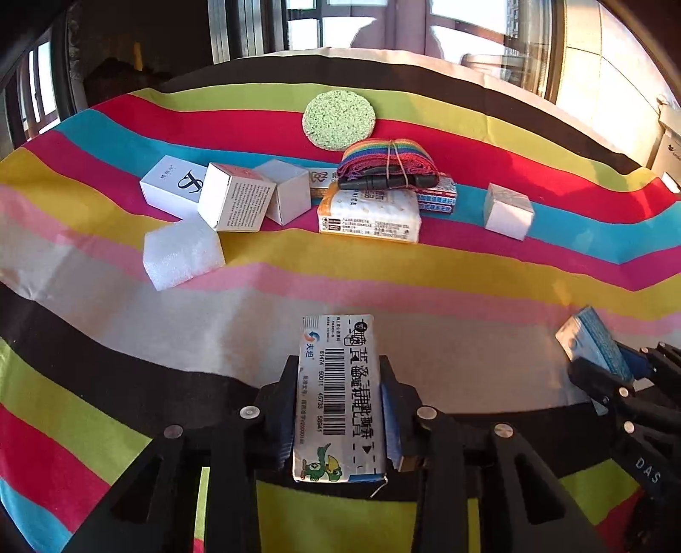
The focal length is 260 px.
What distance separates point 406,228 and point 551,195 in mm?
242

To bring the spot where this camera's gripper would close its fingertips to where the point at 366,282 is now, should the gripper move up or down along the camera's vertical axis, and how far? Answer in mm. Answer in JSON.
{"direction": "up", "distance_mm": 42}

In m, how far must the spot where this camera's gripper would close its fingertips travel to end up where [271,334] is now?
0.039

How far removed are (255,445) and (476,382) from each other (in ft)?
0.366

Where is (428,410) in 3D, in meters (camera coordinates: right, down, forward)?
(0.031, 0.039, 0.078)

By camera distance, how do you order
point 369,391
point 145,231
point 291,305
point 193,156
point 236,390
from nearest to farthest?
point 369,391 < point 236,390 < point 291,305 < point 145,231 < point 193,156

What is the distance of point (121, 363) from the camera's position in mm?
124

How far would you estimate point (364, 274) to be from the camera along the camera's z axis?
6.72 inches

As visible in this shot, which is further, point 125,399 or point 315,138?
point 315,138

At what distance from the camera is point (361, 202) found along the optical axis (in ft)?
0.590

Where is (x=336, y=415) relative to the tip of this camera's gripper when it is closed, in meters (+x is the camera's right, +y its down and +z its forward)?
(0.000, 0.010, -0.041)

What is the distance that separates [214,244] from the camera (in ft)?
0.545

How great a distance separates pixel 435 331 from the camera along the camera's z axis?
14.1cm

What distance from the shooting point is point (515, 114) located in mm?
217

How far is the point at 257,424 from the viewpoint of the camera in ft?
0.237

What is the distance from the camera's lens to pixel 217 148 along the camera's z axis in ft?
0.792

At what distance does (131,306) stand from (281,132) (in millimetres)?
232

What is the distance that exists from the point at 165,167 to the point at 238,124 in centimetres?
11.2

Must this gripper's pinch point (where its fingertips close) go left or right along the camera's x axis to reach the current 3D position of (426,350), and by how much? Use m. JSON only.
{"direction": "right", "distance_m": 0.049}

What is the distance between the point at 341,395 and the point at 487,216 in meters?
0.207

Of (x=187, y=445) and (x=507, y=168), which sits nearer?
(x=187, y=445)

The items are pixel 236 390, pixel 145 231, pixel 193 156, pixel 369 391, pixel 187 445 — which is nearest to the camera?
pixel 187 445

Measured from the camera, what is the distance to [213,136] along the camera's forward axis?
243mm

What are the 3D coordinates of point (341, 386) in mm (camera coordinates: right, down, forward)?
(2, 36, 97)

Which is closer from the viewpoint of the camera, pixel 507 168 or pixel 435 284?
pixel 435 284

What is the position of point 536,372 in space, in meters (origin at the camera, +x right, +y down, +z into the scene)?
(0.120, 0.047, 0.119)

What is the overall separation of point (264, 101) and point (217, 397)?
311mm
